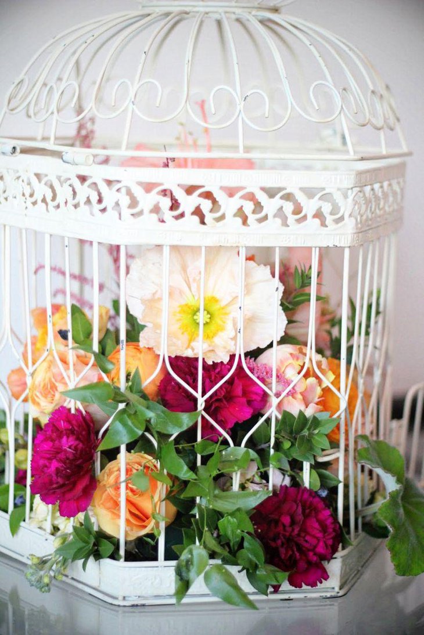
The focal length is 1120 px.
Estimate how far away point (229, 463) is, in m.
0.670
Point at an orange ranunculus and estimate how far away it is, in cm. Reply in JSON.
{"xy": [133, 498], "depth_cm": 67.6}
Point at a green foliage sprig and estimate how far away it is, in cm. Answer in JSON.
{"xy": [69, 554], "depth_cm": 68.2}
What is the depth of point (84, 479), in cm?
67.3
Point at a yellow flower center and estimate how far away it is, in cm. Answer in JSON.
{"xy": [208, 321], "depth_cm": 68.2}
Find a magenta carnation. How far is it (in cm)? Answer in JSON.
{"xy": [65, 461], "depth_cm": 66.0}
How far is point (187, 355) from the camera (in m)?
0.677
